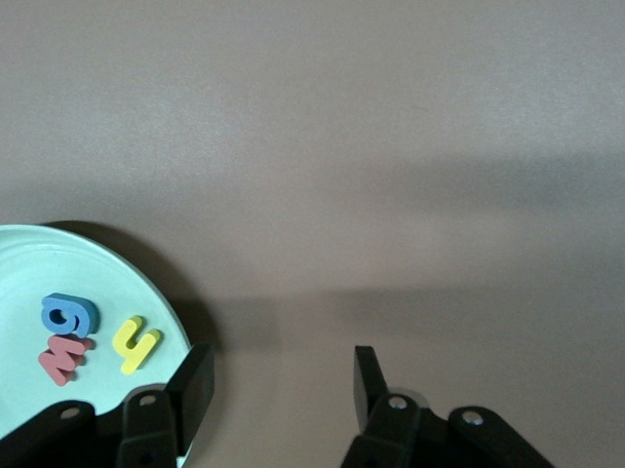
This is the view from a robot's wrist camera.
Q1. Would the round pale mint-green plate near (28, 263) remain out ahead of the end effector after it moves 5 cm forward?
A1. Yes

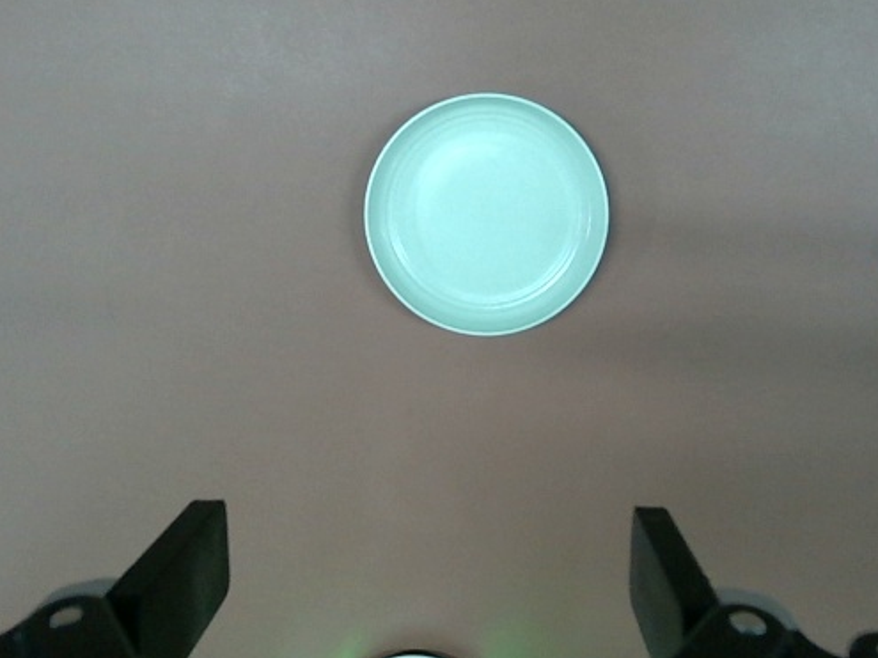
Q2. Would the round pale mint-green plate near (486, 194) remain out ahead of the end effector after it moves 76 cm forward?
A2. No

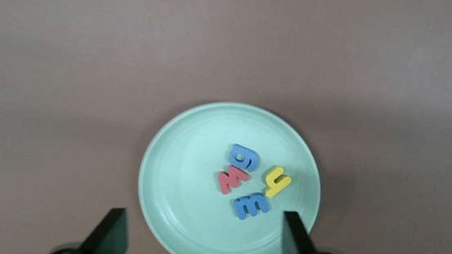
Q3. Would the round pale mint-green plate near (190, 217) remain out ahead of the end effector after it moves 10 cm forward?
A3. Yes

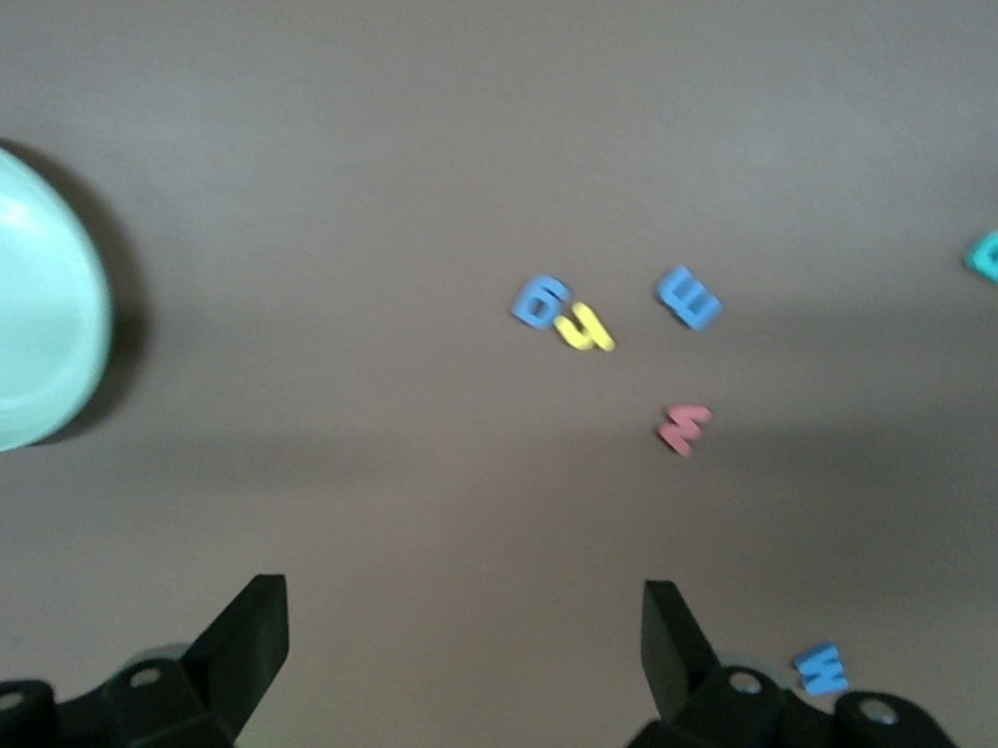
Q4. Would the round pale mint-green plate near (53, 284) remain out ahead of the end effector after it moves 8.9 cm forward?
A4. Yes

